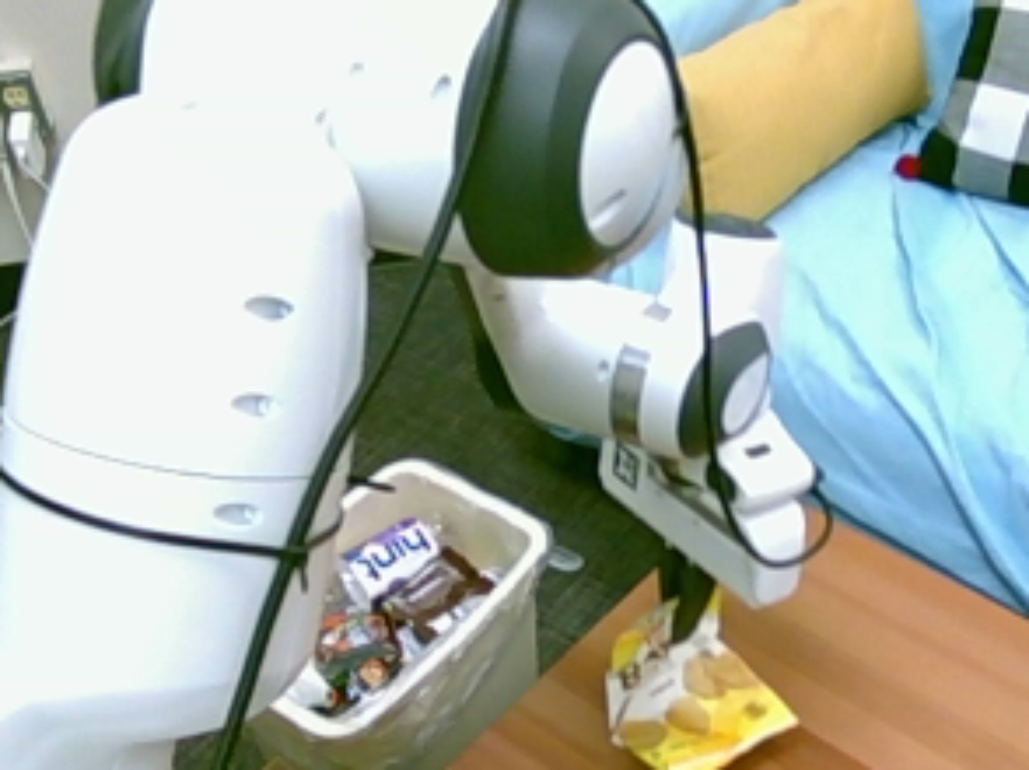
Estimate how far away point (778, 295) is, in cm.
91.5
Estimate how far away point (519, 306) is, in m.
0.808
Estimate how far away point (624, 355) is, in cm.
84.6
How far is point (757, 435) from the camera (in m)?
0.964
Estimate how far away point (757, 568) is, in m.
0.955
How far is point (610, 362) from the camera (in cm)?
84.8
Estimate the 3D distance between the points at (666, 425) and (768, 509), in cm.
13.0
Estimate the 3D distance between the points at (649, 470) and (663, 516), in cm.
3.7
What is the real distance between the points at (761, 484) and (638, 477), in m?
0.149
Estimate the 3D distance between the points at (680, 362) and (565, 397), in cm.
8.1
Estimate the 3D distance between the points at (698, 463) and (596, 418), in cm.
11.2
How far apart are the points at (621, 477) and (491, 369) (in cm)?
22.8
